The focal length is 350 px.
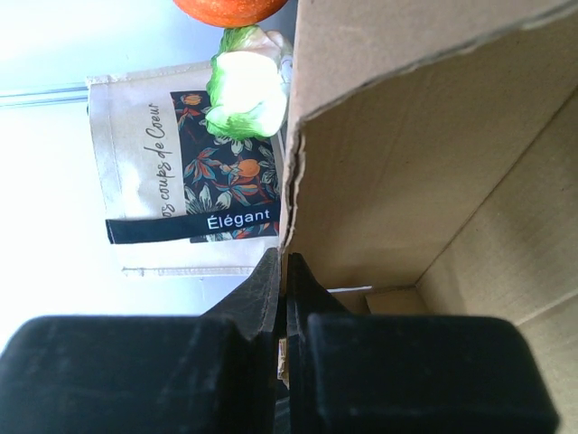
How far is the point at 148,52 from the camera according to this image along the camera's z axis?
655mm

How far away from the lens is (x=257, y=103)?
32.5 cm

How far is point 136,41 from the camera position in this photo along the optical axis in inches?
24.26

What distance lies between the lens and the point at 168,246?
483 mm

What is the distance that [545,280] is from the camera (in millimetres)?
134

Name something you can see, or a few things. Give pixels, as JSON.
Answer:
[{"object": "box wall", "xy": [379, 173]}]

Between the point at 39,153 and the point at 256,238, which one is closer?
the point at 256,238

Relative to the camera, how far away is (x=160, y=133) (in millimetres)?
448

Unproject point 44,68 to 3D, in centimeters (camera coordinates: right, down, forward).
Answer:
(-45.3, -27.3, 64.5)

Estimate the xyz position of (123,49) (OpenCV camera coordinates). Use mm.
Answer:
(-302, -302, 632)

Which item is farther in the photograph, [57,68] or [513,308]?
[57,68]

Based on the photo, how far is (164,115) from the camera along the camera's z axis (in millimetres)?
456

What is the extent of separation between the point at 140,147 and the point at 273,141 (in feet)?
0.599

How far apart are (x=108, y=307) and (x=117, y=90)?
439 millimetres

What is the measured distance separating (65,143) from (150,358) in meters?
0.836

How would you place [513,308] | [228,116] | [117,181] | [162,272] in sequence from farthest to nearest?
[162,272] → [117,181] → [228,116] → [513,308]

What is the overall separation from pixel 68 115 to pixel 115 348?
0.852 m

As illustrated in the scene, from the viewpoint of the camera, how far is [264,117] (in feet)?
1.125
